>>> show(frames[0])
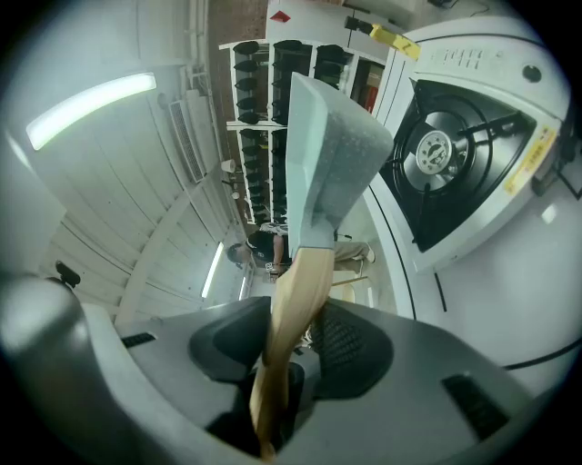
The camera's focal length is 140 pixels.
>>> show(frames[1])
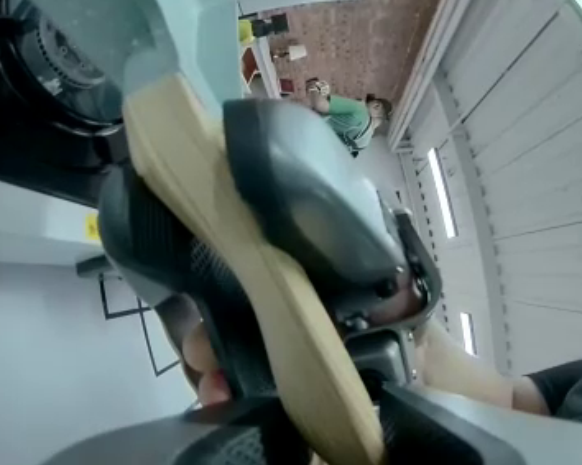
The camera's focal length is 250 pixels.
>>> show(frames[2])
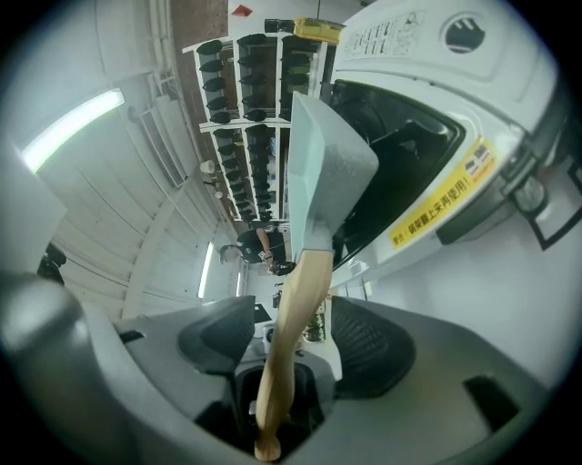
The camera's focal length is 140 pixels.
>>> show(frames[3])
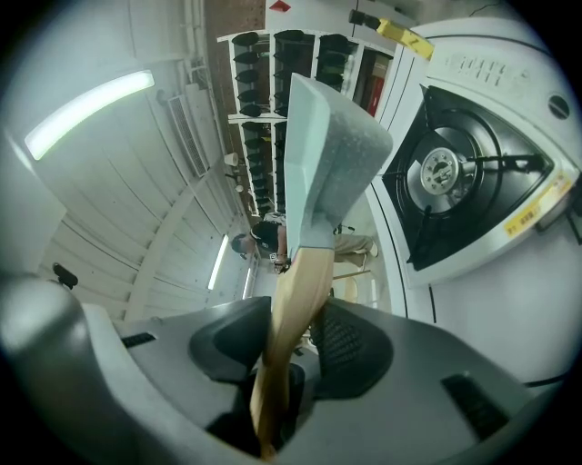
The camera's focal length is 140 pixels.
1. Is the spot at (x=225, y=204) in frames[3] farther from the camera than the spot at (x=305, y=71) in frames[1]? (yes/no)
Yes
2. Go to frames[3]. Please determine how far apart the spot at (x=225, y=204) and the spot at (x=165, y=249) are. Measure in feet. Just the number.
6.6
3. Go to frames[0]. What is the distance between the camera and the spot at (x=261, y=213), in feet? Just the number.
8.9
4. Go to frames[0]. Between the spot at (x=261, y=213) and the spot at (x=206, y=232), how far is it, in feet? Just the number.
4.2
